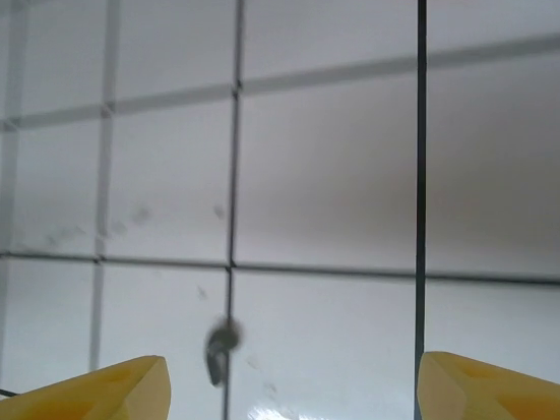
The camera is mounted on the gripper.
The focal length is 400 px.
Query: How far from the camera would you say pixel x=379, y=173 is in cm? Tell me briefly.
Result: Maybe 19.2cm.
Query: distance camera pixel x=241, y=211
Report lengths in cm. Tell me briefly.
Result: 22.1cm.
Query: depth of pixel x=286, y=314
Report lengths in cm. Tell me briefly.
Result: It's roughly 20.4cm from the lens.
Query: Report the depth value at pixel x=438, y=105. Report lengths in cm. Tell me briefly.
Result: The depth is 18.5cm.
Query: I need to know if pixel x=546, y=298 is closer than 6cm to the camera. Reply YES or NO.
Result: NO.
